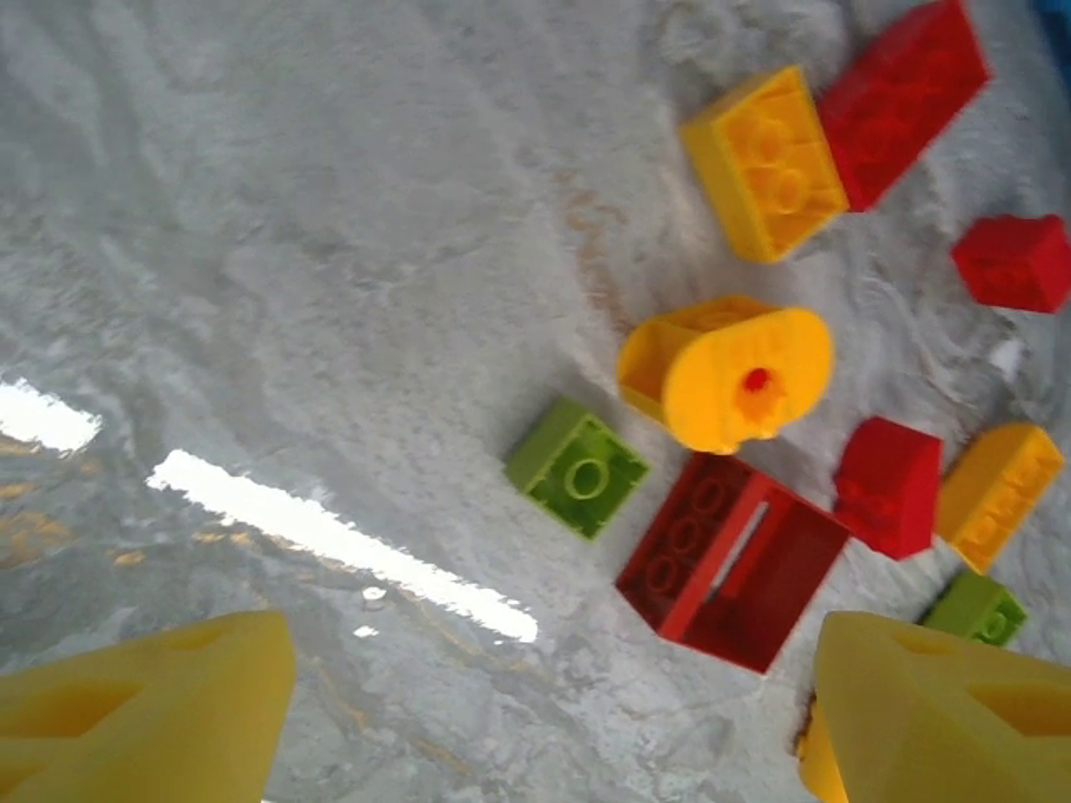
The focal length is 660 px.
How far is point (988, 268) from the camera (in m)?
0.25
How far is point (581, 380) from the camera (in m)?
0.22
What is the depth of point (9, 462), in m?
0.16
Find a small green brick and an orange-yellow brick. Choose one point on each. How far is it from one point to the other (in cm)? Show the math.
Small green brick: at (571, 467), depth ~ 19.8 cm
Orange-yellow brick: at (757, 146), depth ~ 19.2 cm
Offset in the image plane ~ 10.9 cm
Depth offset = 19.8 - 19.2 = 0.6 cm
Total distance = sqrt(offset in the image plane**2 + depth offset**2) = sqrt(10.9**2 + 0.6**2) = 10.9 cm
